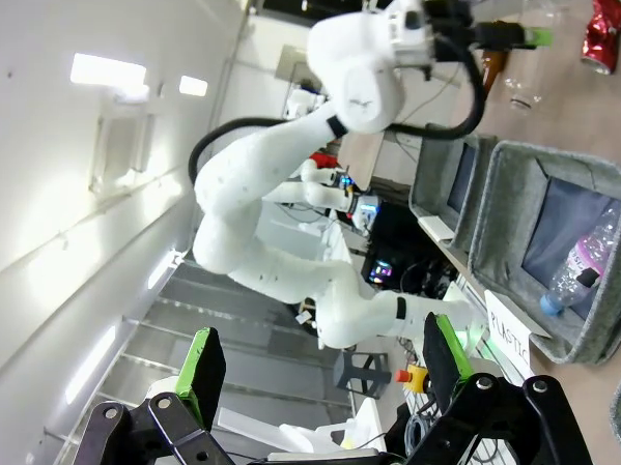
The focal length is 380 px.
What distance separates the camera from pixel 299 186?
196.3cm

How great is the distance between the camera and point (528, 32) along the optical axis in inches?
14.73

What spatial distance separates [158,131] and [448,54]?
3.673 metres

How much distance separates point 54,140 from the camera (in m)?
1.938

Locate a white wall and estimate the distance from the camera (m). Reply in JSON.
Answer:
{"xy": [39, 193], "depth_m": 1.905}

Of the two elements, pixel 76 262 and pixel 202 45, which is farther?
pixel 202 45

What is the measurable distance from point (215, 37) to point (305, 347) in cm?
420.9

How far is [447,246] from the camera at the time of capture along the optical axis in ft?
2.315

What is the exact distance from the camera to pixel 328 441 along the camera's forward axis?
0.997 m

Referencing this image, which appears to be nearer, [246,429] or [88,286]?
[246,429]

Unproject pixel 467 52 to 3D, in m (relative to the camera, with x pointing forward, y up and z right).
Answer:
(0.419, 0.232, 0.200)

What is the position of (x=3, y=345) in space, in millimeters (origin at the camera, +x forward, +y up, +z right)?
(1673, -671, -1861)

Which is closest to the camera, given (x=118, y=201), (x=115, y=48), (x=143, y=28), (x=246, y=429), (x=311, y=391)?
(x=246, y=429)

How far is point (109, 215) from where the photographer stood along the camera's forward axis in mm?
2934

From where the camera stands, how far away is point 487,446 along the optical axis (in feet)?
2.187

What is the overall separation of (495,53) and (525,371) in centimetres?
65.6

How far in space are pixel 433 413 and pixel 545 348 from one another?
64.5cm

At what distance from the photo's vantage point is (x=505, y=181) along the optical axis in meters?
0.542
